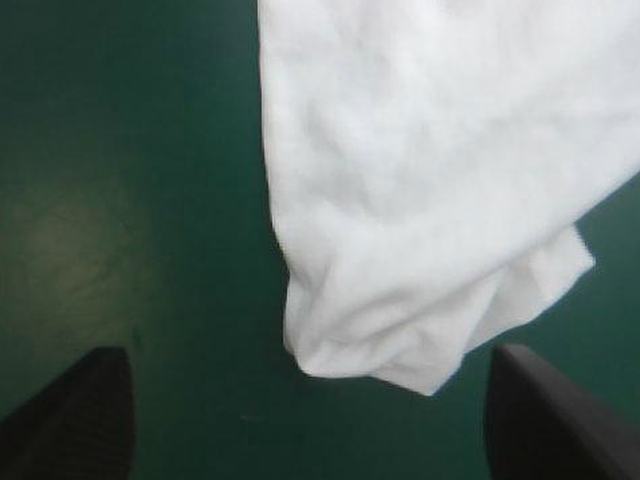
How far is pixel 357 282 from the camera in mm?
208

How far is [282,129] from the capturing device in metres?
0.21

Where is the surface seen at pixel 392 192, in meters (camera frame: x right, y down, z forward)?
(0.023, -0.015, 0.209)

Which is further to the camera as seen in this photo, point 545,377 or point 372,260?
point 372,260

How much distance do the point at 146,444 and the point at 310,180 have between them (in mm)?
115

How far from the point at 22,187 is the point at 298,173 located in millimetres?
97

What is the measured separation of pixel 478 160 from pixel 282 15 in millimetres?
77

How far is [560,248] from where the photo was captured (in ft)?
0.73

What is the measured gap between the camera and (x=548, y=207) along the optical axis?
0.22 metres

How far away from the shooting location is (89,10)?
21.9 cm

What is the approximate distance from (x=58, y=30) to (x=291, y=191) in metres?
0.10

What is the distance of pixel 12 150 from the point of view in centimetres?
22.6

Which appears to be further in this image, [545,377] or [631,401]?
[631,401]

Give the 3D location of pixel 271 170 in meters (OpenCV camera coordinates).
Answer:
(-0.016, -0.023, 0.215)

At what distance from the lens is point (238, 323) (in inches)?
9.19

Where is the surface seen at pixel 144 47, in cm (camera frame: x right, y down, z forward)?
(-5.9, -6.5, 22.0)

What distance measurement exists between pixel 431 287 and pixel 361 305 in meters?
0.03

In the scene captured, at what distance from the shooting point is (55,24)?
8.65 inches

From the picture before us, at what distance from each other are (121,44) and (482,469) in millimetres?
193

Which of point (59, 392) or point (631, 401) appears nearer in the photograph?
point (59, 392)

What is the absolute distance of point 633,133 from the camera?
21.4 centimetres
